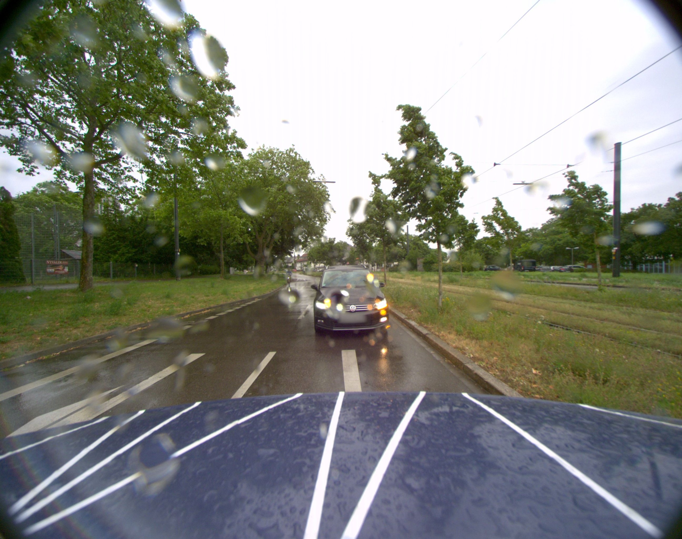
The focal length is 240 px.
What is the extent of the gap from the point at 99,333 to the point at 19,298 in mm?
5441

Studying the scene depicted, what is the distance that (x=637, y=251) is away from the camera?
29.7 m

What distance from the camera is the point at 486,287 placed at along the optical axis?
55.7 feet

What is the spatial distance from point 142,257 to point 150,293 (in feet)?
44.8

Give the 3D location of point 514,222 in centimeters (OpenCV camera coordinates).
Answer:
(1234, -355, 1717)

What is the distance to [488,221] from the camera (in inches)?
694

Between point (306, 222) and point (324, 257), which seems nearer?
point (306, 222)

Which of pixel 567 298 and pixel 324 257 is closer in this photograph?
pixel 567 298

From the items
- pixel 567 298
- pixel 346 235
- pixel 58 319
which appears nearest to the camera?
pixel 58 319

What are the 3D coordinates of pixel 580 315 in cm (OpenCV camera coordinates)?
(734, 135, 740)

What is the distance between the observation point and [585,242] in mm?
11607

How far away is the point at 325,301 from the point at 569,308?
8.85 metres

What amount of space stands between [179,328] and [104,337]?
1.67 meters

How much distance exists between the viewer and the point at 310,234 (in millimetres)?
34854

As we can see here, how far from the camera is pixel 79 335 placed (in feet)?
19.5

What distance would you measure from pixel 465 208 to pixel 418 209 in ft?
4.25

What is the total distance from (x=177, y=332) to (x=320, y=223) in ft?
92.9

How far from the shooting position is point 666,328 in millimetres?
5746

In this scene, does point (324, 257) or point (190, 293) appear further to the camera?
point (324, 257)

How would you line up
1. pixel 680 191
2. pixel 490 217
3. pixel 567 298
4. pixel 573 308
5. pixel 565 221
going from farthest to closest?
1. pixel 680 191
2. pixel 490 217
3. pixel 565 221
4. pixel 567 298
5. pixel 573 308

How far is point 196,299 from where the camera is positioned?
11.7 m

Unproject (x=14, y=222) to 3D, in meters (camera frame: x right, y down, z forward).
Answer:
(-19.07, -2.86, 13.91)

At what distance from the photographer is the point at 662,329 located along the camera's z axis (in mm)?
5685
